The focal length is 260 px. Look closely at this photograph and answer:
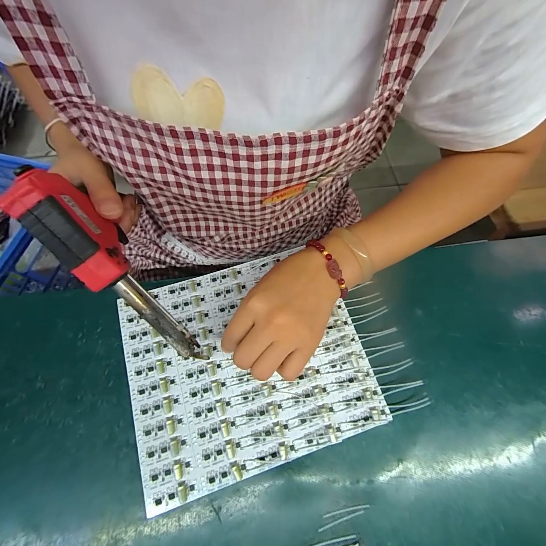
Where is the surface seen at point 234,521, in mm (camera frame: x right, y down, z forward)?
(-33, 212, 223)

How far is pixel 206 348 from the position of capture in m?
0.266

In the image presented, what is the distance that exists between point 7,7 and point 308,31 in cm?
16.4

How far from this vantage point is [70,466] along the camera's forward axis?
0.235m

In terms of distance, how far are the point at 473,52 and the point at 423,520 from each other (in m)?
0.375

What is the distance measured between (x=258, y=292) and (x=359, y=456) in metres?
0.183

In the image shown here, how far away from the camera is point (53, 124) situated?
271mm

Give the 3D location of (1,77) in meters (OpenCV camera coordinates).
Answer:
(-1.322, -0.955, 1.274)

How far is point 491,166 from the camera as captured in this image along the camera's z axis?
24.9cm

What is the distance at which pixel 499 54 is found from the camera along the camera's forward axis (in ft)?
0.602

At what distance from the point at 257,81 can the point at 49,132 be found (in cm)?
24.8

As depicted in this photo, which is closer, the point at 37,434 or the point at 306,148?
the point at 306,148

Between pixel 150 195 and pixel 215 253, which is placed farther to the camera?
pixel 215 253

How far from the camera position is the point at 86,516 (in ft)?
0.728

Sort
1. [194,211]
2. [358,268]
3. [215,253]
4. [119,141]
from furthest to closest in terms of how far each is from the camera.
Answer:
[215,253], [194,211], [358,268], [119,141]

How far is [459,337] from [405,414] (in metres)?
0.100

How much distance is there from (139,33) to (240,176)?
102 mm

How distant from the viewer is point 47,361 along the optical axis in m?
0.264

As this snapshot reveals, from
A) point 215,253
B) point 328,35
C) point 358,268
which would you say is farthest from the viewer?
point 215,253

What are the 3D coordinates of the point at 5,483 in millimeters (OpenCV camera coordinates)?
(-235, 186, 230)

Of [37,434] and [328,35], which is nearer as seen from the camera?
[328,35]

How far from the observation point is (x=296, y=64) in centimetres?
16.6

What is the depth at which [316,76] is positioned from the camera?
171 millimetres
